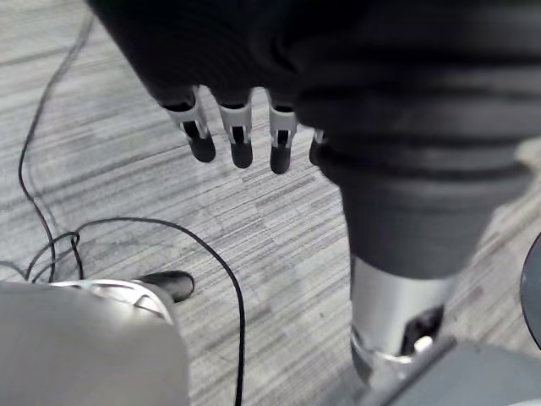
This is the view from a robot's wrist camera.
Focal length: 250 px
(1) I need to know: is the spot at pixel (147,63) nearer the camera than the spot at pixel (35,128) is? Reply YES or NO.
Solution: YES
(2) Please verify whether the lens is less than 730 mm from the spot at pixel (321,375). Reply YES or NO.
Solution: YES
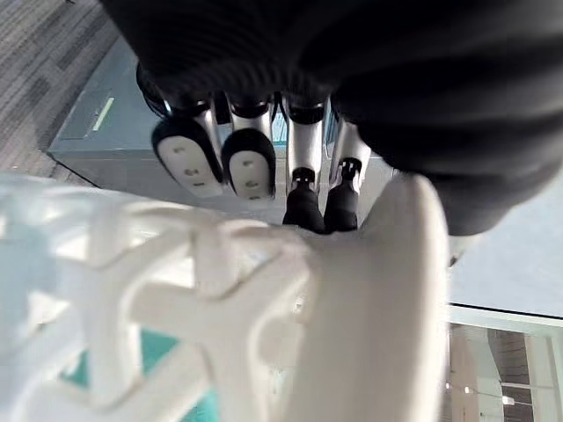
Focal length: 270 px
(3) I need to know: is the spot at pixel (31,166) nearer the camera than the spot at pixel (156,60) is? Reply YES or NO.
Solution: NO
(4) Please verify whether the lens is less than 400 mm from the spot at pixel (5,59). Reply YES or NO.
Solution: NO
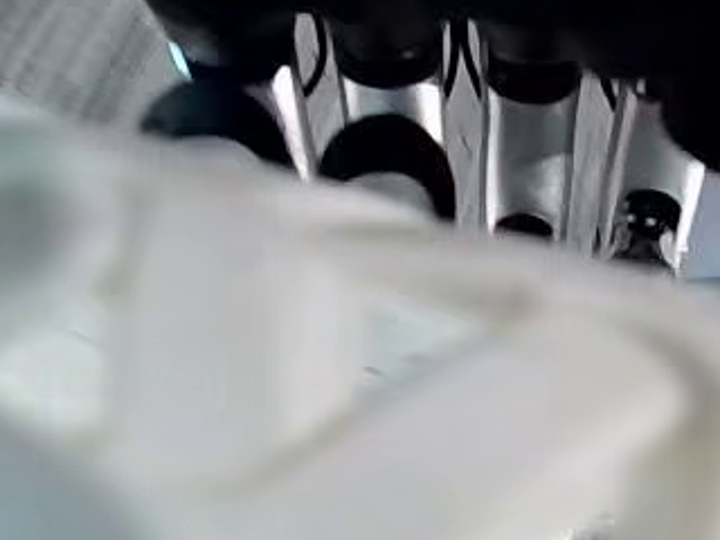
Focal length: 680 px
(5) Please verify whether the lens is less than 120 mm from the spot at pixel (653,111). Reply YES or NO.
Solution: YES
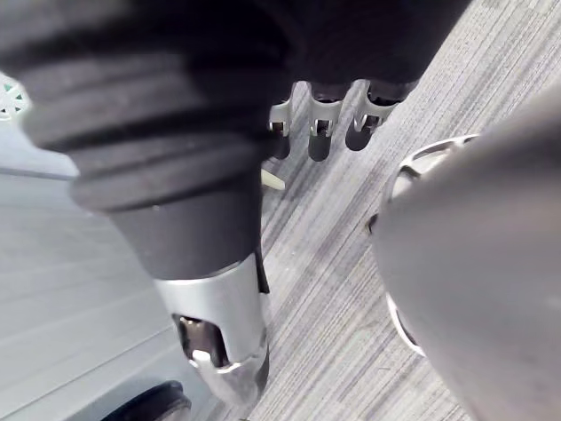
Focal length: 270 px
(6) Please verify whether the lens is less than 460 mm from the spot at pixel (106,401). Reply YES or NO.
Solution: YES
